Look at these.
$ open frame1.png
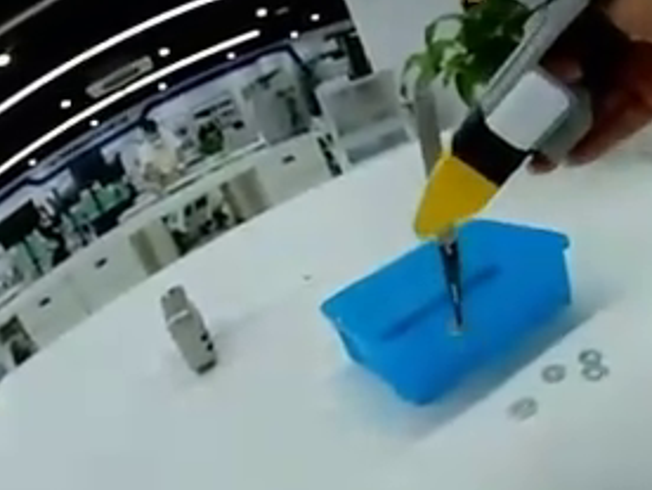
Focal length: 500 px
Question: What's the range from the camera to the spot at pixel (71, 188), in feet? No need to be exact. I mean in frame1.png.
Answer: 17

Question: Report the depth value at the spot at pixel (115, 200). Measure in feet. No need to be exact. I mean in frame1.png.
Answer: 17

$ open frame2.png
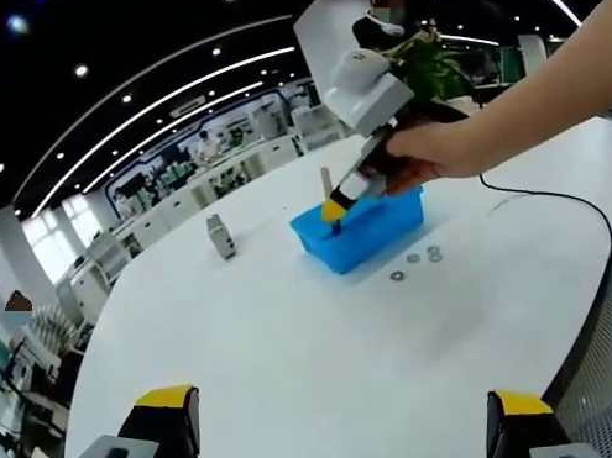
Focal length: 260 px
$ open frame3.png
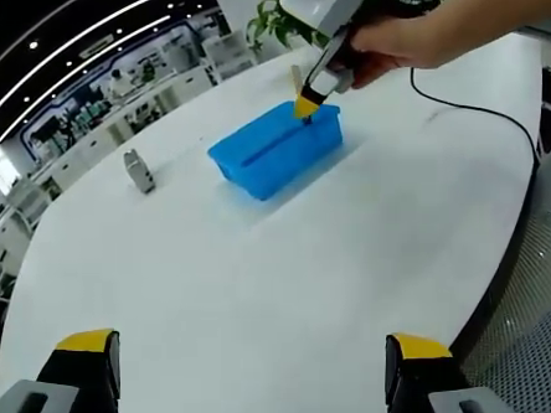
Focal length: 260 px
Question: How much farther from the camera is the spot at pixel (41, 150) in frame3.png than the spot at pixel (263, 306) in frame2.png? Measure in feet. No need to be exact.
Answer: 11

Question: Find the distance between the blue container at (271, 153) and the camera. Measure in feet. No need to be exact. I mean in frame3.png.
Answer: 1

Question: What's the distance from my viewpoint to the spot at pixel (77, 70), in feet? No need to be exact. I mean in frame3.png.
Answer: 12

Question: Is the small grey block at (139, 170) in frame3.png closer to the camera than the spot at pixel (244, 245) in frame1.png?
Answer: yep

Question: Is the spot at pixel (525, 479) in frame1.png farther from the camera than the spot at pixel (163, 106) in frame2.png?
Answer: nope

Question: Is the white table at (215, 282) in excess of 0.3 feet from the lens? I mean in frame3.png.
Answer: yep

